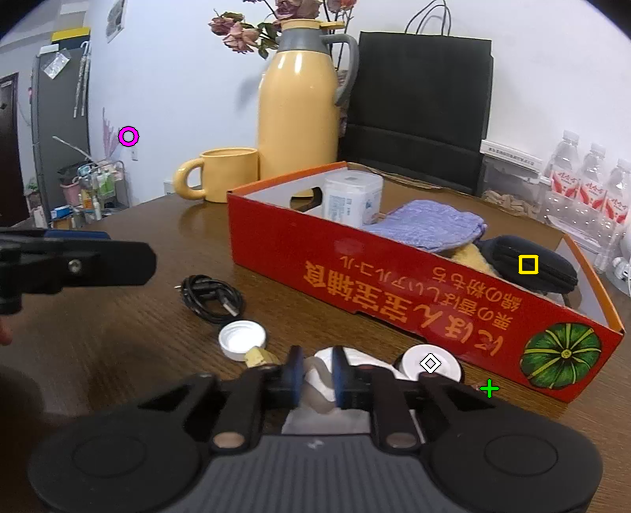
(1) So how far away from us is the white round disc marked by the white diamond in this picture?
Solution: 6.9 inches.
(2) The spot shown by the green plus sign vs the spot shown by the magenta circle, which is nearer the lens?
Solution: The spot shown by the green plus sign.
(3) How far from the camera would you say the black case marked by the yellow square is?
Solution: 6.2 inches.
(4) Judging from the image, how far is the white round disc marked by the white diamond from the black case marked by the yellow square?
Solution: 3.7 inches.
